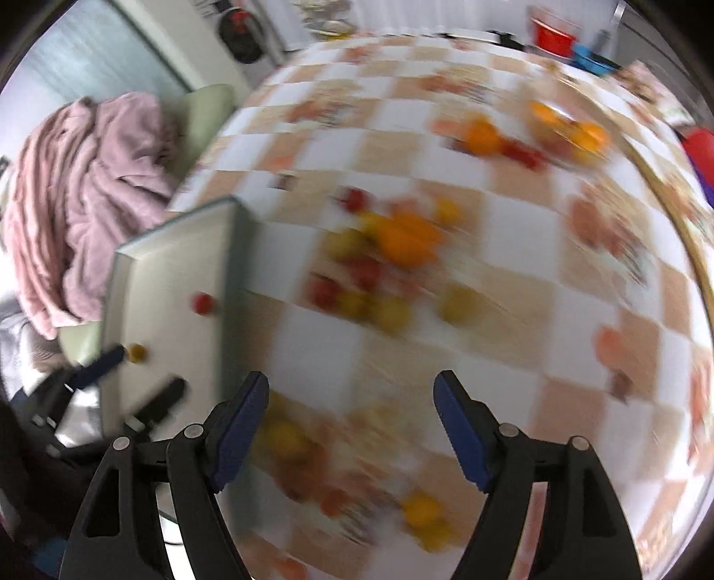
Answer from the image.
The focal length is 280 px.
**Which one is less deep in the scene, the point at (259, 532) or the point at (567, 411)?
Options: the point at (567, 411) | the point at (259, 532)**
the point at (567, 411)

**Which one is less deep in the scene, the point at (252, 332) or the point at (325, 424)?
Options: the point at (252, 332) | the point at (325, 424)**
the point at (325, 424)

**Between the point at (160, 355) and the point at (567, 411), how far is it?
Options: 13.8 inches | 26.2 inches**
13.8 inches

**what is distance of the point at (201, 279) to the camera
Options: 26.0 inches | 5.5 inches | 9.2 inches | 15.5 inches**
9.2 inches

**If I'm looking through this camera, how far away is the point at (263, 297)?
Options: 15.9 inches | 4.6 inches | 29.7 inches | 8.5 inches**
8.5 inches

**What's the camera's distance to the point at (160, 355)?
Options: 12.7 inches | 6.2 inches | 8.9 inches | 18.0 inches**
8.9 inches

